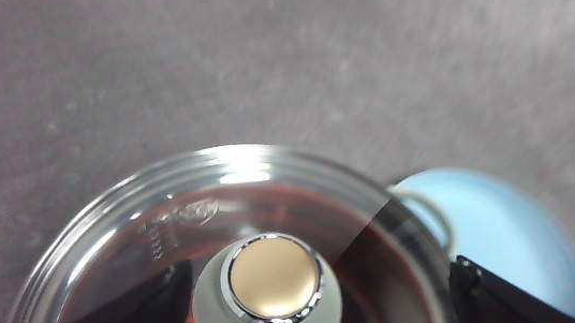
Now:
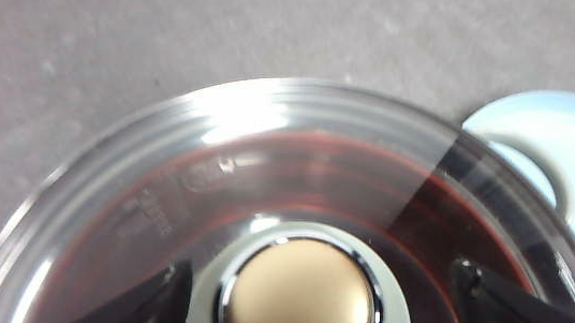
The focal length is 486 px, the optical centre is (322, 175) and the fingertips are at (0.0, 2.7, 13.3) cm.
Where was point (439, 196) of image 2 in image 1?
[373, 243]
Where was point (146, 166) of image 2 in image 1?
[156, 201]
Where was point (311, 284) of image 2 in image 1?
[283, 263]
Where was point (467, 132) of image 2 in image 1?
[396, 196]
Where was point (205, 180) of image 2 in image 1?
[194, 217]
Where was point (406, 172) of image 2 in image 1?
[349, 222]
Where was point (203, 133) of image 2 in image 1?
[199, 180]
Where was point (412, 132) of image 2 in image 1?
[352, 191]
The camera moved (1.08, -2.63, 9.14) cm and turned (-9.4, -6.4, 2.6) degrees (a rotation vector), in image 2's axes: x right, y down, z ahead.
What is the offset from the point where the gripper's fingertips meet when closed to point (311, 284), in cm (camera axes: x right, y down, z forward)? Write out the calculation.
Same point in image 1: (283, 263)
Lens distortion: small
With the camera's turn undone = (283, 263) rotated by (9.4, 6.4, -2.6) degrees = (340, 183)
Shift in y = 183 - 284 = -101 px
Pixels from centre = 183 - 175 = 8 px
Depth = (focal length * move down - pixels from centre * move ahead) / shift = (486 * (-2.63) - 8 * 9.14) / (-101) = (-1278.18 - 73.12) / (-101) = -1351.3 / (-101) = 13.4 cm
Right of the camera = (x - centre x) * depth / focal length = (311 - 322) * 13.4 / 486 = -0.3 cm
Down from the camera = (y - centre y) * depth / focal length = (284 - 175) * 13.4 / 486 = 3.0 cm
Offset = (right, down, depth) - fingertips = (-0.3, 3.0, 13.4) - (0.0, 2.7, 13.3) = (-0.3, 0.3, 0.1) cm
Between the fingers? yes
